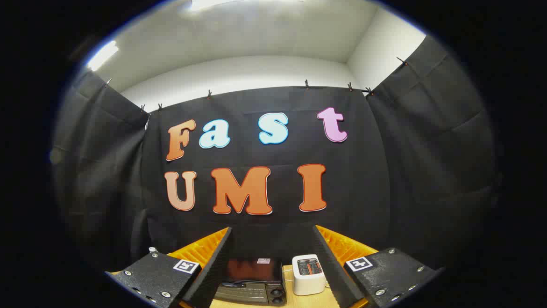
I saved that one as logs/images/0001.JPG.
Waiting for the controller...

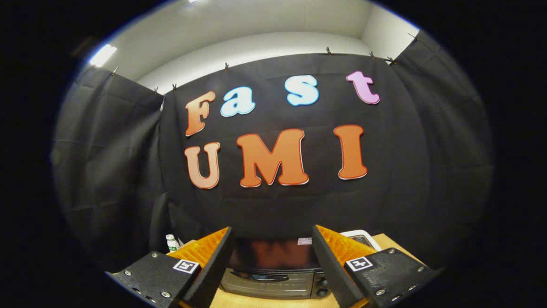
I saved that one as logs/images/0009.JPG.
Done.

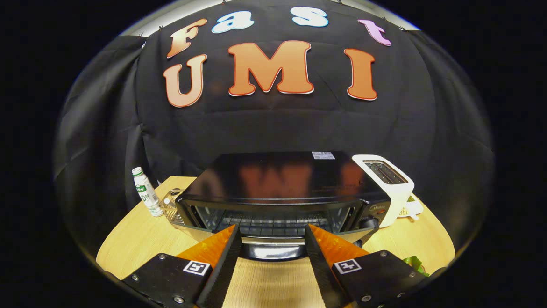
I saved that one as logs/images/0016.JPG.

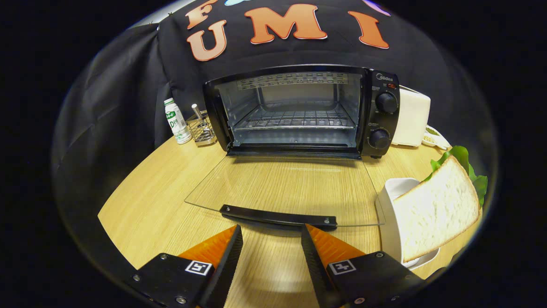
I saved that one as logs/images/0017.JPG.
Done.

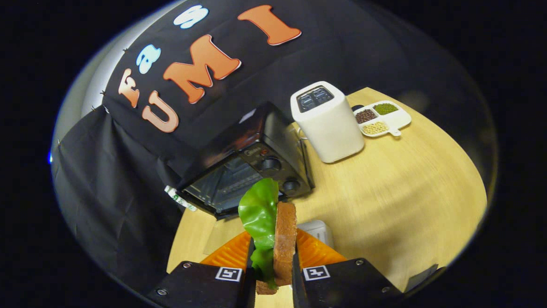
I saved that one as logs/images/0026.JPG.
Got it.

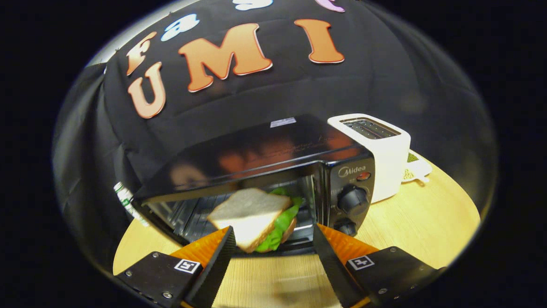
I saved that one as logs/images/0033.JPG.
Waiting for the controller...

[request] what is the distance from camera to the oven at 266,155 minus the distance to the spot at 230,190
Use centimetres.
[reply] Roughly 2.7 cm.
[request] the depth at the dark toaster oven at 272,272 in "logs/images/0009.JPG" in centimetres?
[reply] I'd say 23.1 cm.
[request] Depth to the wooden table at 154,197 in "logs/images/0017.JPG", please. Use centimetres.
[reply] That's 26.2 cm.
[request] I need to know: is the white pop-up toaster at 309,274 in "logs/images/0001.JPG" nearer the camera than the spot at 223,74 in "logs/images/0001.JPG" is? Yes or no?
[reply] yes
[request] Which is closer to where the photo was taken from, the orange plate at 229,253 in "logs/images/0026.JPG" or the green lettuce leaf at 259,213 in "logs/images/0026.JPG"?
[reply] The nearer one is the orange plate.
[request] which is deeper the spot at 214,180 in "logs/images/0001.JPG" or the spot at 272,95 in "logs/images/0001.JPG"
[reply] I think the spot at 272,95 in "logs/images/0001.JPG".
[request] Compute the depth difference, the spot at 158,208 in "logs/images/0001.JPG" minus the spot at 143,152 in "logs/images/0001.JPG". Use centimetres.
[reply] About -13.0 cm.
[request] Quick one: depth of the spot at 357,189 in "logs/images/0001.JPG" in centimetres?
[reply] The depth is 76.8 cm.
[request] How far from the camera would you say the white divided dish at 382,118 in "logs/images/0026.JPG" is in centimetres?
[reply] It's 32.5 cm away.
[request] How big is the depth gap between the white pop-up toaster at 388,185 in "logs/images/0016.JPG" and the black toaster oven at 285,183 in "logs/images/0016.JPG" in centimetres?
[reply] 3.7 cm, approximately.
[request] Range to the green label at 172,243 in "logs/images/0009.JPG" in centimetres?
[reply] The green label at 172,243 in "logs/images/0009.JPG" sits about 37.2 cm away.
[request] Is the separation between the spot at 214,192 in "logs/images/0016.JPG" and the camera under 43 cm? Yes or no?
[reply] yes
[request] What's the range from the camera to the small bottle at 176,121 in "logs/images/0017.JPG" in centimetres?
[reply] Depth: 40.7 cm.
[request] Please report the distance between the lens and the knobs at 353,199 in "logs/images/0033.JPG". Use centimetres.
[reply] Around 12.4 cm.
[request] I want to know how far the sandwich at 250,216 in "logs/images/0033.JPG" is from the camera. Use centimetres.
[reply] 17.7 cm.
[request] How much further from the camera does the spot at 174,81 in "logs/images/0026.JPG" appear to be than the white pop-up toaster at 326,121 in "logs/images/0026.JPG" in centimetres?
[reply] The spot at 174,81 in "logs/images/0026.JPG" is 28.8 cm farther back.
